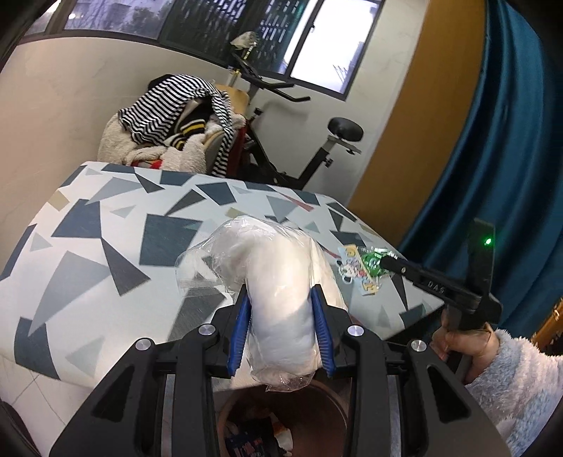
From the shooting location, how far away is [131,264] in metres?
0.262

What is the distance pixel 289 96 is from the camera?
1.218 meters

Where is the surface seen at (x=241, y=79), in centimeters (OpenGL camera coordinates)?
(-29.3, 117.4, -132.6)

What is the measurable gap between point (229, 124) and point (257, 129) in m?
0.710

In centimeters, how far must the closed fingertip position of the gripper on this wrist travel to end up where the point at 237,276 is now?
2.7

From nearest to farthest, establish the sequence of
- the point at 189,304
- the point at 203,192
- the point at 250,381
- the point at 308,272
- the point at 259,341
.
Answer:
the point at 259,341 < the point at 308,272 < the point at 250,381 < the point at 189,304 < the point at 203,192

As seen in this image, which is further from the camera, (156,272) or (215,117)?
(215,117)

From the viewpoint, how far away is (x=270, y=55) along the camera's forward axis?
4.537 ft

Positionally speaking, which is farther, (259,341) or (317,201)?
(317,201)

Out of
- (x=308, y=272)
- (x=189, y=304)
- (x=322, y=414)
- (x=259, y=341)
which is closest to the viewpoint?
(x=259, y=341)

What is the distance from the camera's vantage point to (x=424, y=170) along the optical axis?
69.3cm

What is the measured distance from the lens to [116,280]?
0.227 metres

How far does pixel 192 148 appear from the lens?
686 mm

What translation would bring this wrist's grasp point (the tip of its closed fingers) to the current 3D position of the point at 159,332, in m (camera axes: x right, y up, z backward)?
(-0.139, -0.079, -0.072)

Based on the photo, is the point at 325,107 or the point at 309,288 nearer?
the point at 309,288

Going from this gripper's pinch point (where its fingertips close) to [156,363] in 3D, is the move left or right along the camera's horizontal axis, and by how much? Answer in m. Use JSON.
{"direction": "left", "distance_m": 0.046}

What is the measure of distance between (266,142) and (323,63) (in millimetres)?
773

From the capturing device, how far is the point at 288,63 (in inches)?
50.72

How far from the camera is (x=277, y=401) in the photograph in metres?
0.404

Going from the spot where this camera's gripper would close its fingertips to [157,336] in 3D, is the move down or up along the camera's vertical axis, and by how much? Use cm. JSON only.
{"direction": "down", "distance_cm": 8.2}

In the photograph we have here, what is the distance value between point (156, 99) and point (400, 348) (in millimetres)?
1058

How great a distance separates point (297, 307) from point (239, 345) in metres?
0.047

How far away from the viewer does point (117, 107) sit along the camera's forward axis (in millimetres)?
695

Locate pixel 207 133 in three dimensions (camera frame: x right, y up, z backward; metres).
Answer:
(-0.265, 0.369, -0.703)

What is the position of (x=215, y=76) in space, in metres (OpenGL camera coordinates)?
(-0.460, 1.115, -1.187)

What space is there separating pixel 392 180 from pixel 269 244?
80.6 centimetres

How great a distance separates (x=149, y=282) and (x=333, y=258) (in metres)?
0.366
